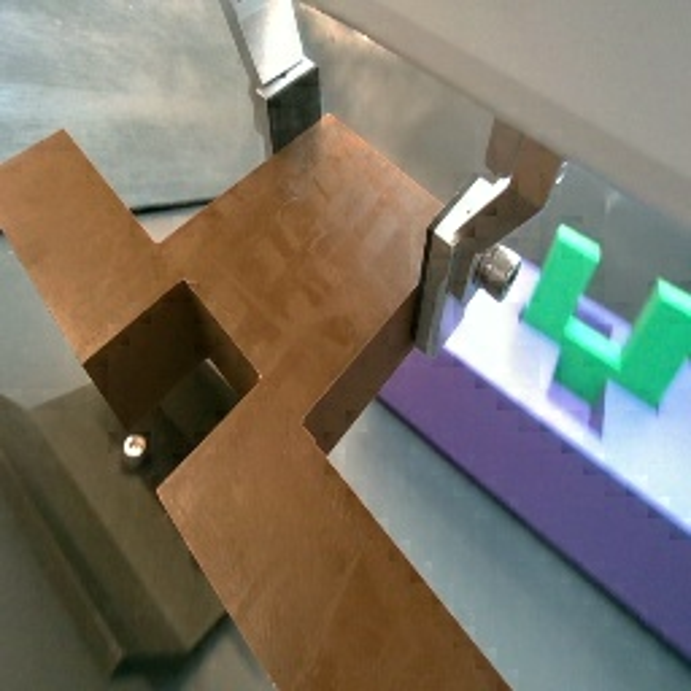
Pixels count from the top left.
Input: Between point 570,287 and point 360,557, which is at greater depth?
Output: point 570,287
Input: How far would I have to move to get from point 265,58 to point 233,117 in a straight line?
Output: 36.8 centimeters
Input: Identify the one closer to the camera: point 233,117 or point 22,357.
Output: point 22,357
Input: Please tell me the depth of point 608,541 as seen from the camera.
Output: 23.0 centimeters
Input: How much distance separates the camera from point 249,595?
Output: 8.5 centimeters
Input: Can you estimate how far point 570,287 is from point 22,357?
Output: 35.0 centimeters
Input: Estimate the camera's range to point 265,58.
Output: 13.6 centimeters
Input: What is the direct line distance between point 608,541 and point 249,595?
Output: 22.6 centimeters
